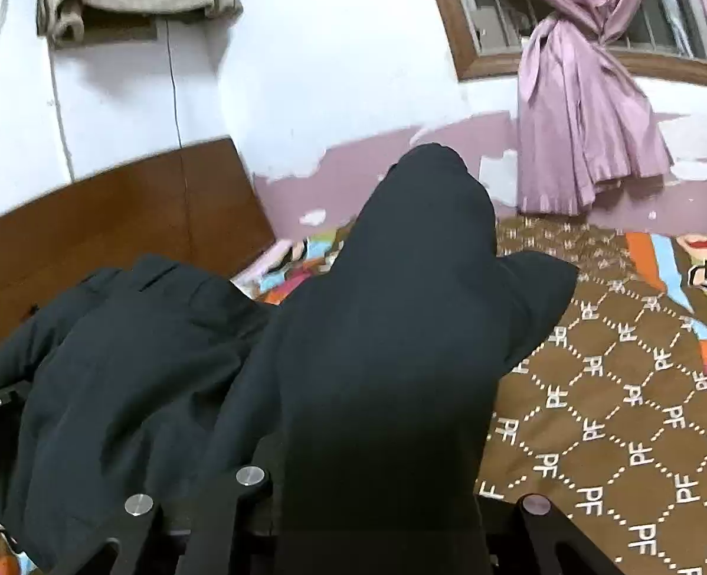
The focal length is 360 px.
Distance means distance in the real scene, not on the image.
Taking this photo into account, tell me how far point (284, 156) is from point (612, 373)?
4.166 ft

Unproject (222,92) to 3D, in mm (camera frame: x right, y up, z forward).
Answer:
(-526, 816, 1270)

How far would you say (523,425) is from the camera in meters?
0.370

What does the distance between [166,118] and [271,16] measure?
0.546 meters

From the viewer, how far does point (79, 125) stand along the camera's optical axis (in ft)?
2.597

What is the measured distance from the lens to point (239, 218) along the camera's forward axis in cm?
129.2

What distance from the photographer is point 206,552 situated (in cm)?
4.8

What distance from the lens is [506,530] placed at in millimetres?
59

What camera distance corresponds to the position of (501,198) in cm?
105.2

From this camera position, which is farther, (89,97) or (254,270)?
(254,270)

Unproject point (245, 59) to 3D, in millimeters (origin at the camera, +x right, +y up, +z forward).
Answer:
(-406, 898, 1169)

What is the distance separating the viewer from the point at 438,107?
1.006 meters

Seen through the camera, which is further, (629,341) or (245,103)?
(245,103)

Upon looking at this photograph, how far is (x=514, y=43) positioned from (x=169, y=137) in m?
1.193

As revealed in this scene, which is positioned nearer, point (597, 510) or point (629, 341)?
point (597, 510)

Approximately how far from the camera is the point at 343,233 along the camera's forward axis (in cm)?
102.5

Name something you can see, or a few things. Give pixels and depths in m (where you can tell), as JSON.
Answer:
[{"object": "bed cover", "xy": [636, 405], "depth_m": 0.311}, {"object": "garment", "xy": [400, 346]}]

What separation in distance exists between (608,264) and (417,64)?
2.678ft
